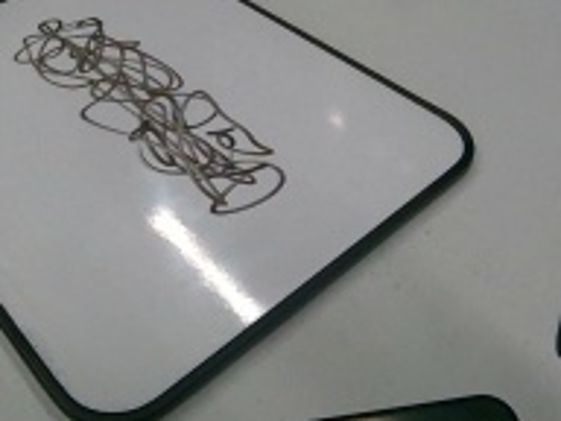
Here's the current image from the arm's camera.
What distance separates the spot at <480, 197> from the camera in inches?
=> 8.4 in.
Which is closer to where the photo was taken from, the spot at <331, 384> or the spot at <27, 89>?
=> The spot at <331, 384>.
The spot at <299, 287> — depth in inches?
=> 7.2 in.
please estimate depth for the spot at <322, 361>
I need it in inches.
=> 6.8 in.
